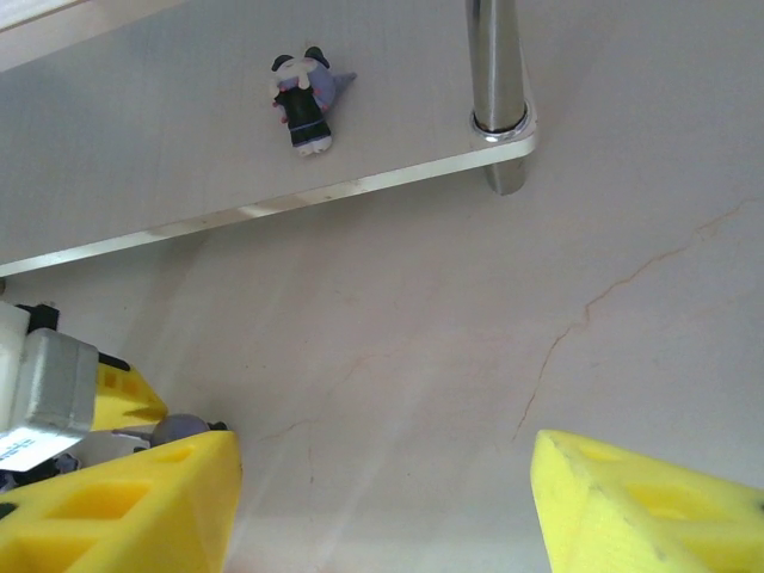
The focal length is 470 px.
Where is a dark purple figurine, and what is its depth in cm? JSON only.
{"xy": [306, 90], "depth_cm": 25.5}
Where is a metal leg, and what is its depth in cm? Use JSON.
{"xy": [499, 88], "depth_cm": 21.9}
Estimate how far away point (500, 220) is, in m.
0.300
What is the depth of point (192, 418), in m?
0.290
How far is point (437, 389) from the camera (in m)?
0.280
